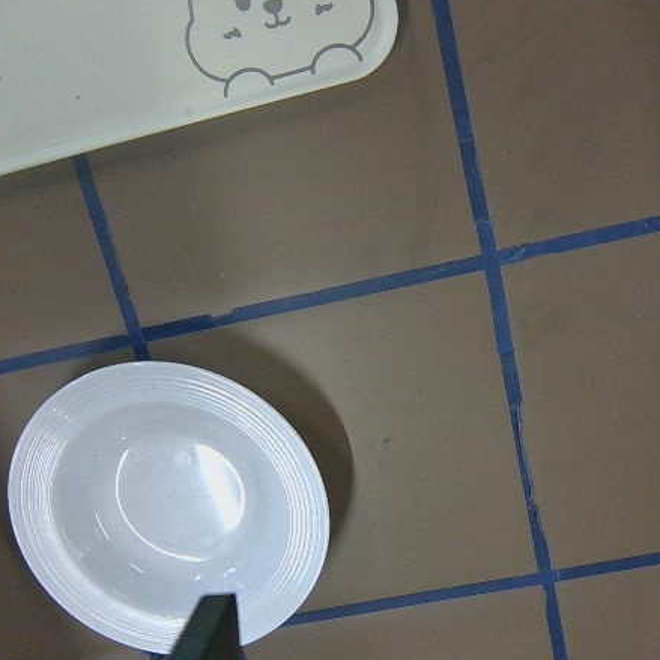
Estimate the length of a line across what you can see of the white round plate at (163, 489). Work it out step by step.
Real size ≈ 21.9 cm
Edges: (12, 522), (321, 488)
Apparent size = √((321 − 12)² + (522 − 488)²) = 311 px
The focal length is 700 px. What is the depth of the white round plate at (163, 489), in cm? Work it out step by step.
Depth = focal length × real size / apparent size = 700 × 21.9 / 311 = 49.3 cm
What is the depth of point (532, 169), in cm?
43.8
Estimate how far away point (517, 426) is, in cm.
48.5
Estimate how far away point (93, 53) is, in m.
0.429
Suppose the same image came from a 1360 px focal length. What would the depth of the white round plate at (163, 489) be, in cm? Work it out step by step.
Depth = focal length × real size / apparent size = 1360 × 21.9 / 311 = 95.8 cm
